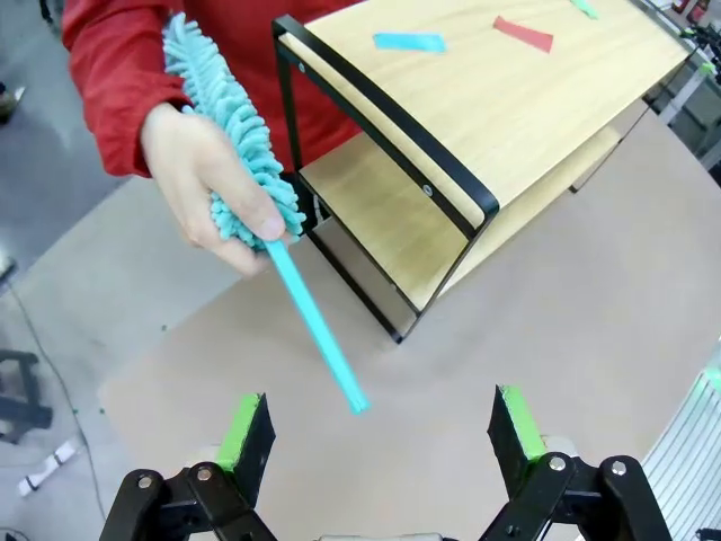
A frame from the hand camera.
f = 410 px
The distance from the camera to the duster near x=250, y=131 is 0.286m.
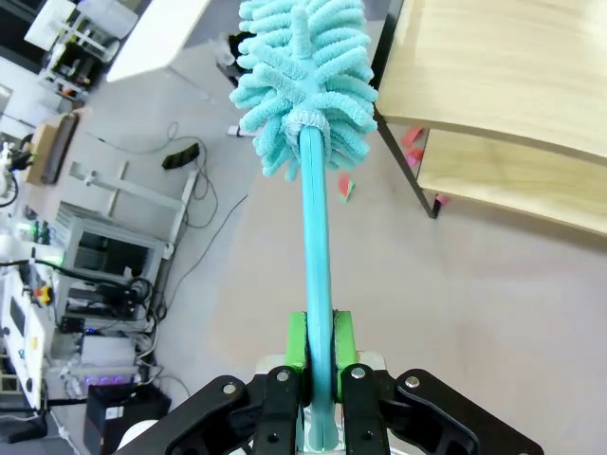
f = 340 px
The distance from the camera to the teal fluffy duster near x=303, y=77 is 0.136m.
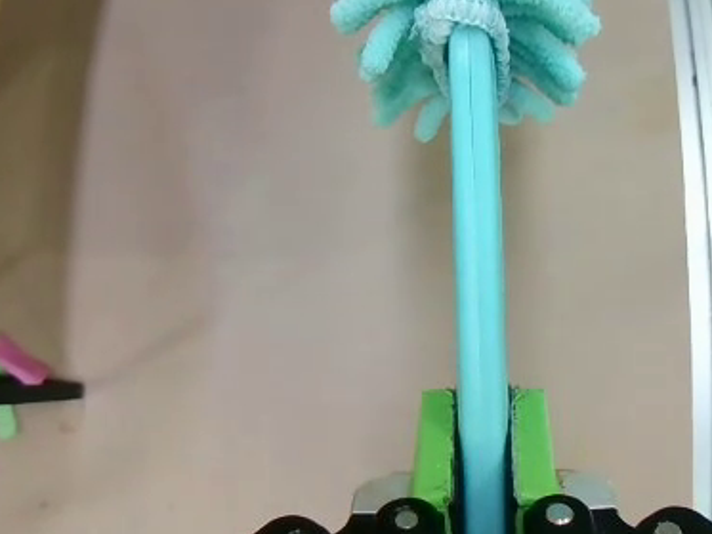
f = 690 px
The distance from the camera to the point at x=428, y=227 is 0.428m.
